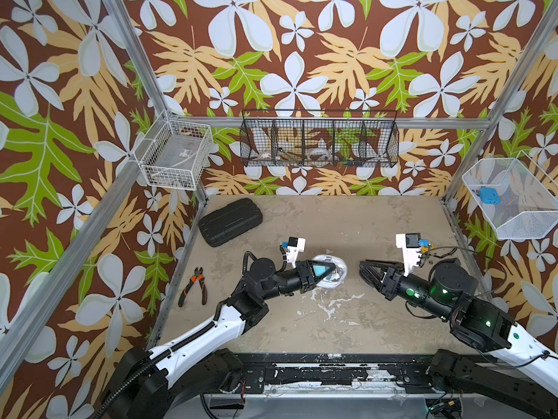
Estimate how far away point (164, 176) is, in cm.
79.1
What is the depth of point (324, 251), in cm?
104.6
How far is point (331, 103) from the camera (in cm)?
91.6
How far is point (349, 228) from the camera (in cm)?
111.3
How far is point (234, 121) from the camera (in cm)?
93.7
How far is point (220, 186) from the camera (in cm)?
122.1
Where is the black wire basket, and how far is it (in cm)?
(357, 139), 99.2 cm
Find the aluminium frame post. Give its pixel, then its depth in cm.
(166, 109), 90.5 cm
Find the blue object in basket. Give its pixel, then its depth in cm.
(490, 195), 87.0 cm
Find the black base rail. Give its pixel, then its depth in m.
(412, 373), 0.768 m
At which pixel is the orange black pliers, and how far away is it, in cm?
(198, 271), 97.4 cm
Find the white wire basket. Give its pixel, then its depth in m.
(172, 154), 0.869 m
